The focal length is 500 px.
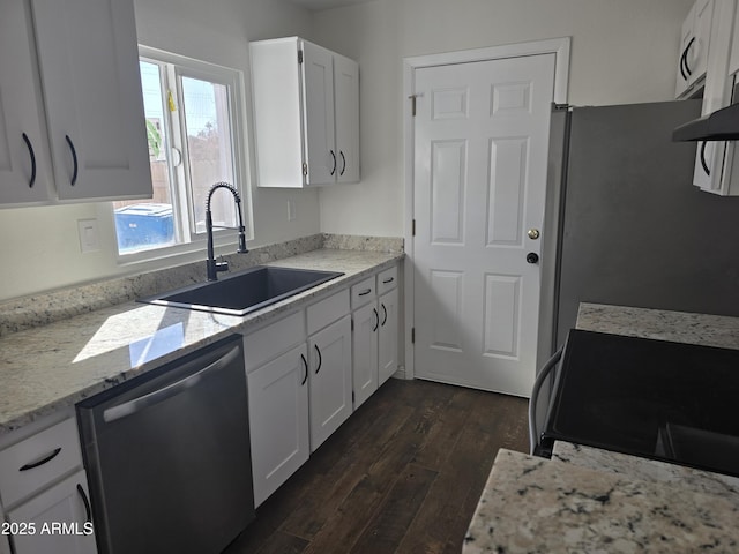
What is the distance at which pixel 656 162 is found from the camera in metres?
1.93

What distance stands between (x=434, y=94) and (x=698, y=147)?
64.5 inches

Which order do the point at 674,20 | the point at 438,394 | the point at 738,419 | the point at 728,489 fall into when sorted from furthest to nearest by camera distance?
1. the point at 438,394
2. the point at 674,20
3. the point at 738,419
4. the point at 728,489

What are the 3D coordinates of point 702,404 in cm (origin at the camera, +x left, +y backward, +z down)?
(-71, -107, 27)

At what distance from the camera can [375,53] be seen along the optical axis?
3.19 meters

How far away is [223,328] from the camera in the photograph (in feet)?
5.63

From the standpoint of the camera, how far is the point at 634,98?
2.63 metres

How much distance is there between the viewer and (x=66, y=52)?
1.48m

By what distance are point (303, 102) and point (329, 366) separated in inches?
55.6

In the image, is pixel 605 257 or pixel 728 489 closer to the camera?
pixel 728 489

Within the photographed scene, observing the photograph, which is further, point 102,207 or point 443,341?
point 443,341

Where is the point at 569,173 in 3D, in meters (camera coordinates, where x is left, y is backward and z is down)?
(-0.83, -2.06, -0.43)

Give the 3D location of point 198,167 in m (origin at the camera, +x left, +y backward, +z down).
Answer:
(0.87, -2.53, -0.55)

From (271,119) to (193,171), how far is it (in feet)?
1.86

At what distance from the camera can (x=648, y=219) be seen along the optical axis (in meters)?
1.97

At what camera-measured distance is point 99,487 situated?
4.30ft

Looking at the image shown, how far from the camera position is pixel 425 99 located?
10.2 feet

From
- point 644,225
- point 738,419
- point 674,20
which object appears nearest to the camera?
point 738,419

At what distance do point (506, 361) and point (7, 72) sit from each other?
2.83m

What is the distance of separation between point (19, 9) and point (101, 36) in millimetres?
251

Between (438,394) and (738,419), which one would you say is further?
(438,394)

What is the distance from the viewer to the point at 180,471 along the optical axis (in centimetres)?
156

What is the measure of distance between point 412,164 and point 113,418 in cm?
238
